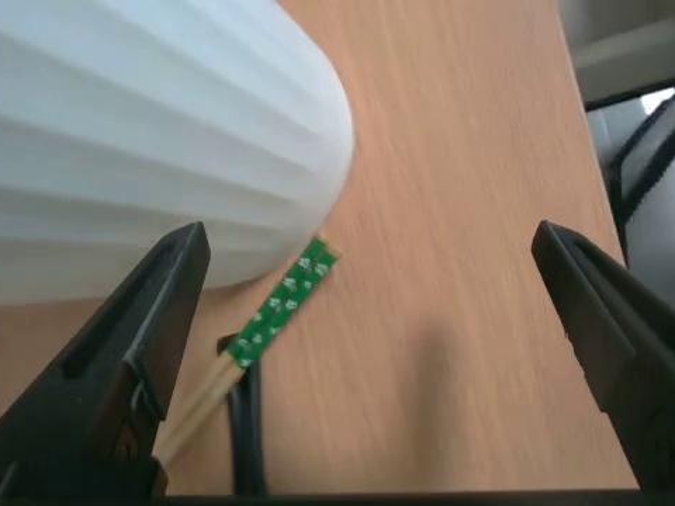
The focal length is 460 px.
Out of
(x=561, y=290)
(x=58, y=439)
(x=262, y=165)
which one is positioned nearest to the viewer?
(x=58, y=439)

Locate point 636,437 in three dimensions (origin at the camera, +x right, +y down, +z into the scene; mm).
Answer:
(56, 35, 84)

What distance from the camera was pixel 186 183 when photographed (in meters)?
0.139

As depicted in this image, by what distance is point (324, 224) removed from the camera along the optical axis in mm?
215

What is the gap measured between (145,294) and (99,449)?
3.5cm

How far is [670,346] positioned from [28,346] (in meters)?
0.279

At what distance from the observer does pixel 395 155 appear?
0.206m

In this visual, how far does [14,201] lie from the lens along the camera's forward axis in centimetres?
10.4

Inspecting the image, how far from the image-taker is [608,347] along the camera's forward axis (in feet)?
0.298

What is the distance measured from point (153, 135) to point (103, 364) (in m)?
0.066

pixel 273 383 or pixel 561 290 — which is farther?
pixel 273 383

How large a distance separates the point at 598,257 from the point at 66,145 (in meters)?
0.125

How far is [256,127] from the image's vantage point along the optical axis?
0.505ft

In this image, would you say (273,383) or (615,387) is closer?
(615,387)

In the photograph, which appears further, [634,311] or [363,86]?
[363,86]

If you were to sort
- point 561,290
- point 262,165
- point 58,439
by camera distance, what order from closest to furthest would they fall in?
point 58,439, point 561,290, point 262,165

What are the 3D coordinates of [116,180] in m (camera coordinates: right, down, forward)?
(-0.058, -0.019, 0.120)

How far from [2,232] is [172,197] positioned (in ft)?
0.145

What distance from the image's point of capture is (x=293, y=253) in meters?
0.217

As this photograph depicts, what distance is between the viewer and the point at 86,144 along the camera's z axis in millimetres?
107

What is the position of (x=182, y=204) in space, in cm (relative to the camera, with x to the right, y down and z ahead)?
(-4.9, -1.5, 14.4)

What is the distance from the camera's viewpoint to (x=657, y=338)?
0.083 metres

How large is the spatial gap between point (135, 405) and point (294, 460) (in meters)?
0.146
